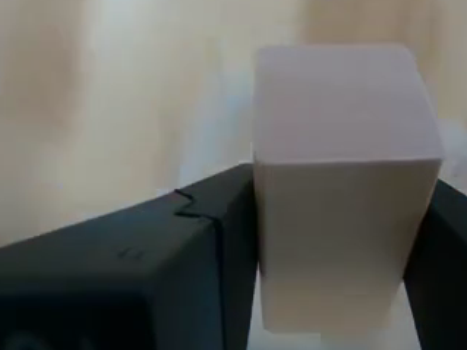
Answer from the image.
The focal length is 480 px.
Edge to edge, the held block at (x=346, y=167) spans 2.9 centimeters.
